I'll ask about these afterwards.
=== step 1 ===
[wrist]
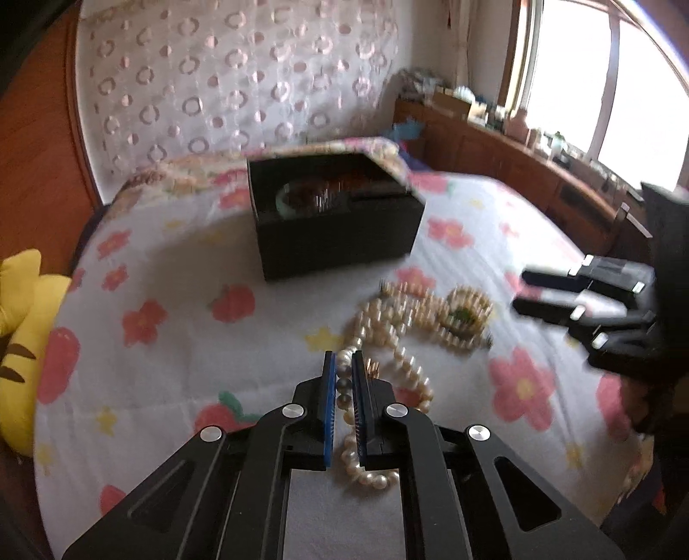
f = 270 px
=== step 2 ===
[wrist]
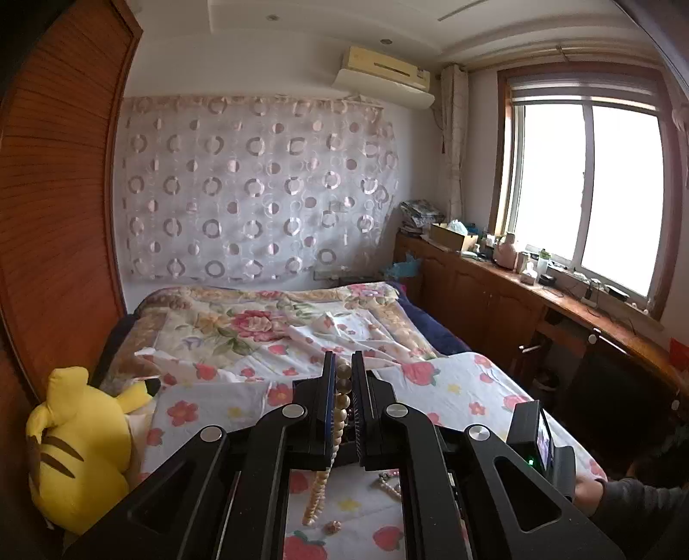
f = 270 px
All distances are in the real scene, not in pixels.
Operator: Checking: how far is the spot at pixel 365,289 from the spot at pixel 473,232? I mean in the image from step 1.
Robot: Around 0.166 m.
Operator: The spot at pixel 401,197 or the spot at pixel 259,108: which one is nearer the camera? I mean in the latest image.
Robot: The spot at pixel 259,108, I think.
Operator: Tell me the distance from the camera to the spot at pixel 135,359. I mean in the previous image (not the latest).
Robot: Looks like 0.139 m.
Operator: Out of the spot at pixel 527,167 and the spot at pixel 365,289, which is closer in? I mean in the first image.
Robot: It's the spot at pixel 365,289.
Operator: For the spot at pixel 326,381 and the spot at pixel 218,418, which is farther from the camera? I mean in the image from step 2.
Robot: The spot at pixel 218,418, I'd say.
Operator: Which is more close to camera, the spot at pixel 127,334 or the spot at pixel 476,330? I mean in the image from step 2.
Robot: It looks like the spot at pixel 127,334 is nearer.
